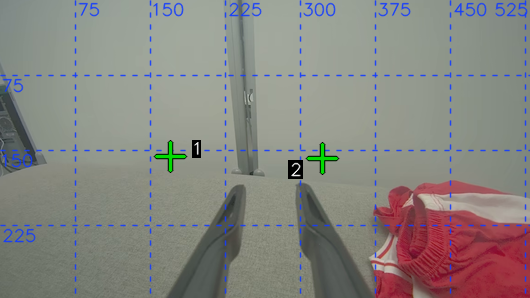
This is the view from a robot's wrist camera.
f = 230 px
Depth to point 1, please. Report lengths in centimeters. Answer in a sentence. The estimated depth of point 1 from the camera is 82cm.
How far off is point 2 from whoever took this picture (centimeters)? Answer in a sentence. The camera sees point 2 at a depth of 70cm.
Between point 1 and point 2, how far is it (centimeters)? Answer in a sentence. The distance from point 2 to point 1 is 53cm.
